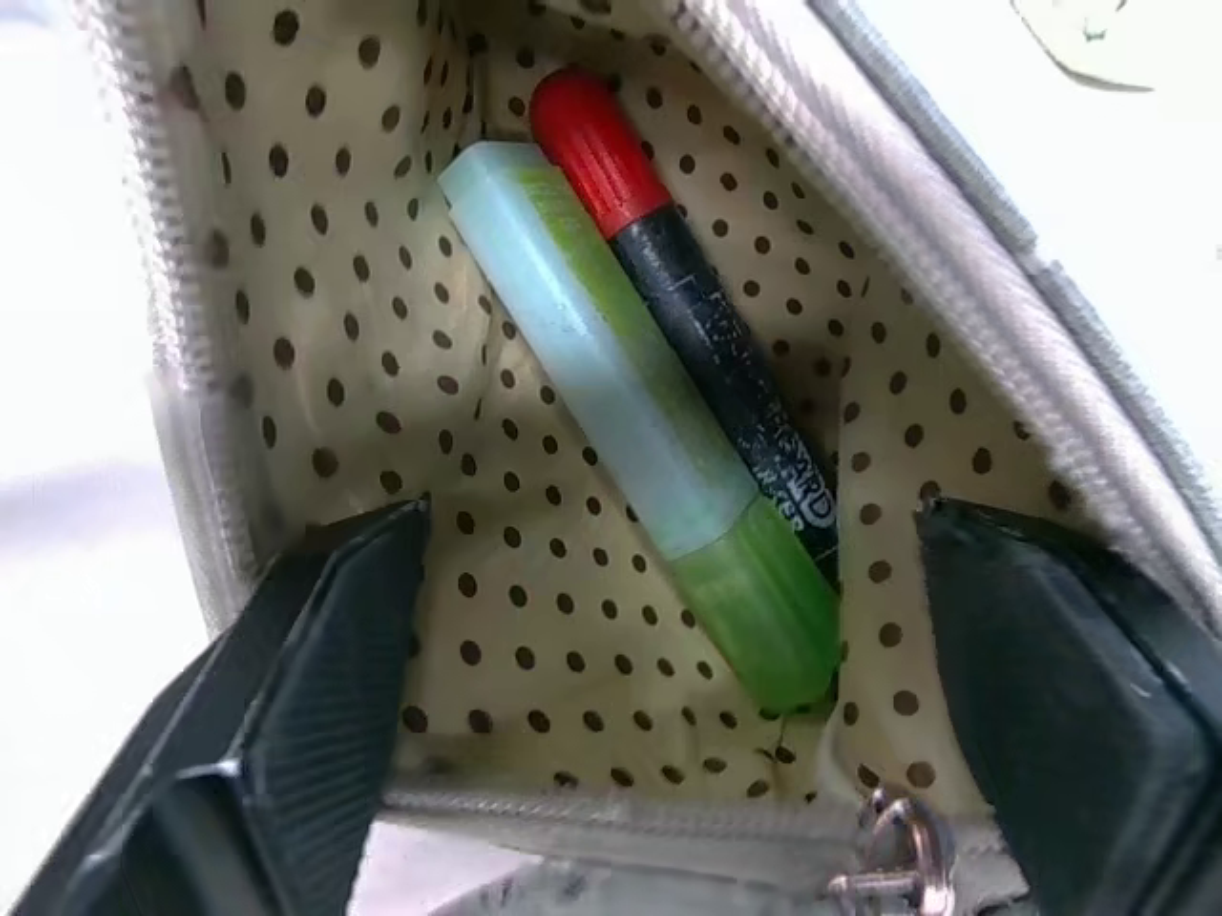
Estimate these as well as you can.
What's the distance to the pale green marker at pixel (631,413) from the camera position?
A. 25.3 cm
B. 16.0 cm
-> B. 16.0 cm
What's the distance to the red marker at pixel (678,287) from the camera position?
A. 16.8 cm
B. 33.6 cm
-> A. 16.8 cm
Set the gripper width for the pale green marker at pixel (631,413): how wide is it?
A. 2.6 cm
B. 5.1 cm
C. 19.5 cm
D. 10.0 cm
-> A. 2.6 cm
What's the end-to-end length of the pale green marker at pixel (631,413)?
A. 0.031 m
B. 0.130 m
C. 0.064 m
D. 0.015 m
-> B. 0.130 m
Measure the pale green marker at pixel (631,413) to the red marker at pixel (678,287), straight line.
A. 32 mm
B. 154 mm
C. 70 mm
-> A. 32 mm
